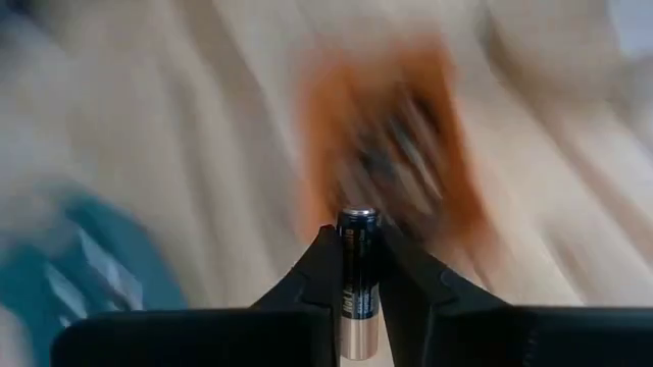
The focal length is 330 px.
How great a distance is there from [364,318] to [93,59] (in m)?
0.405

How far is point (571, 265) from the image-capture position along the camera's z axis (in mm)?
203

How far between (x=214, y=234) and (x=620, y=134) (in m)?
0.297

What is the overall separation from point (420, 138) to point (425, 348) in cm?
18.8

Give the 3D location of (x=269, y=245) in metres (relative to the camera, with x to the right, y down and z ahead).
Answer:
(-0.044, 0.044, 0.246)

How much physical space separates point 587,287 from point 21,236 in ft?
1.421

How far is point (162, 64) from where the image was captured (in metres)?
0.328

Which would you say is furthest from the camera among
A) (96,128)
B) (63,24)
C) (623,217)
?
(63,24)

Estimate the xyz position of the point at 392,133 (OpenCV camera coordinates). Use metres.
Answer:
(0.046, -0.038, 0.242)

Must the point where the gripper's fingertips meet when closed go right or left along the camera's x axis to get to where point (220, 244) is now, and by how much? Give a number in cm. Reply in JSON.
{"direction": "left", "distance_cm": 9.3}

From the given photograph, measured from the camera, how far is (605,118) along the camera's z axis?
0.227 meters

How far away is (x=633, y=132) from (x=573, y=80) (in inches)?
2.09

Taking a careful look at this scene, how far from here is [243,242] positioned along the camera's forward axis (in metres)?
0.250

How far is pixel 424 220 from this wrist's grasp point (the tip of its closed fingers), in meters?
0.123

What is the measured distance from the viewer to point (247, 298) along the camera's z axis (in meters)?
0.236

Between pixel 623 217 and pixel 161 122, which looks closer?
pixel 623 217

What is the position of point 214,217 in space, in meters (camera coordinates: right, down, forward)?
(-0.090, 0.026, 0.262)

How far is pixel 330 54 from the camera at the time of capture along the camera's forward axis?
291mm

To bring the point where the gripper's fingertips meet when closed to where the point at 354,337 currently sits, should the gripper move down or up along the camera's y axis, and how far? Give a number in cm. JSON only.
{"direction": "down", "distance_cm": 2.7}

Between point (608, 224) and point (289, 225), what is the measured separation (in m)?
0.209

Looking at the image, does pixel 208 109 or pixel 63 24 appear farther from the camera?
pixel 63 24

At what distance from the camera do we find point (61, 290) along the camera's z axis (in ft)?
0.838

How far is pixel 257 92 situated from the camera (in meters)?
0.293

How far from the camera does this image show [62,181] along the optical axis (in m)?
0.305

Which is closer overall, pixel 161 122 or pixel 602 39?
pixel 602 39

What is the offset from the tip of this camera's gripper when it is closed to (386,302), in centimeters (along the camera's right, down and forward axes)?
(0.5, 1.3, -2.1)

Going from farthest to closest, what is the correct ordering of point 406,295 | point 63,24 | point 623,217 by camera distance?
point 63,24
point 623,217
point 406,295
